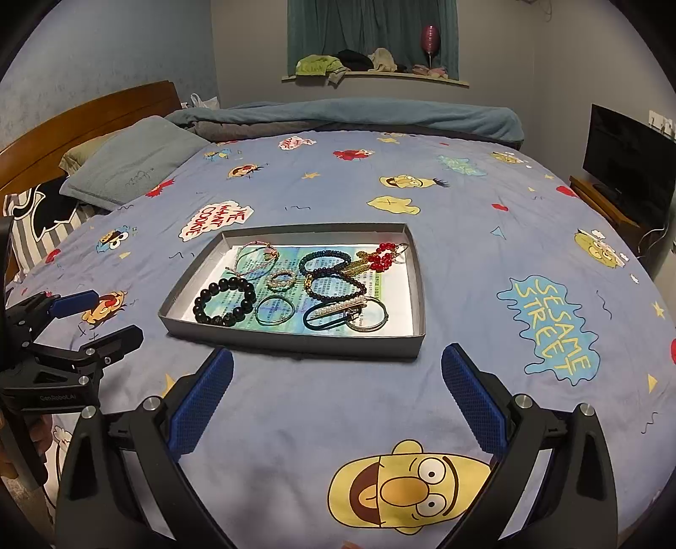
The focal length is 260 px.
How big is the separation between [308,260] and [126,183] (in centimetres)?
80.0

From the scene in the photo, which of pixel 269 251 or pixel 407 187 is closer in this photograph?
pixel 269 251

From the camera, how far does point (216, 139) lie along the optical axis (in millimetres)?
1087

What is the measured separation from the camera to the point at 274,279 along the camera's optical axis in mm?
334

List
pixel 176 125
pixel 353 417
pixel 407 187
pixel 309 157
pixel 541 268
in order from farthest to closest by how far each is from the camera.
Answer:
pixel 176 125
pixel 309 157
pixel 407 187
pixel 541 268
pixel 353 417

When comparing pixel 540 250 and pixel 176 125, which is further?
pixel 176 125

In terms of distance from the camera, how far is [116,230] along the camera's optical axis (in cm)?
50.3

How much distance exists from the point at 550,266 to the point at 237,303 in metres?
0.453

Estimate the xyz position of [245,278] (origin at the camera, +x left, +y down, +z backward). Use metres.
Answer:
(0.123, 0.002, -0.343)

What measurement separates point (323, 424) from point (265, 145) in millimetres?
1014

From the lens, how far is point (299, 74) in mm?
1682

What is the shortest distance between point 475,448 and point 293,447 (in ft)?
0.489

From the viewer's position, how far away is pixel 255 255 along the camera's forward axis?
38.1cm

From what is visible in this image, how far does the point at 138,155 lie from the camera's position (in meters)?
0.746

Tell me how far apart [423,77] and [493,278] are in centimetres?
220.4

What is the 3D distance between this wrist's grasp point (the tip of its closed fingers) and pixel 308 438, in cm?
10.8

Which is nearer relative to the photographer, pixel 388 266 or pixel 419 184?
pixel 388 266

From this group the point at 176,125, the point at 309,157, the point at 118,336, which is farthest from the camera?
the point at 176,125

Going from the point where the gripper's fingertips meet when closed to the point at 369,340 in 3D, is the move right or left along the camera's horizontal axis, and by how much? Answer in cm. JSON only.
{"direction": "right", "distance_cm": 2.7}

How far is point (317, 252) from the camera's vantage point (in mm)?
361

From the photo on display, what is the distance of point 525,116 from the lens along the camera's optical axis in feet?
5.053

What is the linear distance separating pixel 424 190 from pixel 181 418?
1.834ft

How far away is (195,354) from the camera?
248 millimetres

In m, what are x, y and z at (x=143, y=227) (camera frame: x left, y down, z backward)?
(0.466, -0.119, -0.498)

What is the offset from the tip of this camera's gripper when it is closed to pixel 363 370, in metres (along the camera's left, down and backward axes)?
(-0.024, 0.047, -0.091)

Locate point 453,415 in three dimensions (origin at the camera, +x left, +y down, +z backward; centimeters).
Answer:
(-9.7, 11.4, -17.5)

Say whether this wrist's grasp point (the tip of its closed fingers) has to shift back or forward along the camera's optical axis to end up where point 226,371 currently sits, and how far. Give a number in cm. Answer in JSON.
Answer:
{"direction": "back", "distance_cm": 2.7}
